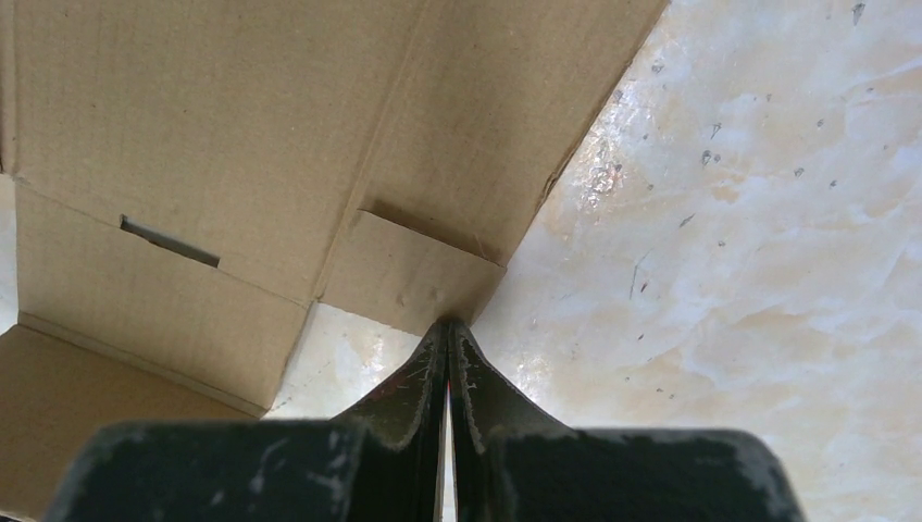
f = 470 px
<question>Tell me the along-axis distance from the gripper's tips to the cardboard located at 273,154.
[A] 22 mm [B] 88 mm [C] 11 mm [D] 44 mm</question>
<answer>[A] 22 mm</answer>
<question>left or right to line up w/ the cardboard located at 273,154?
[A] left [B] right</question>
<answer>[A] left</answer>
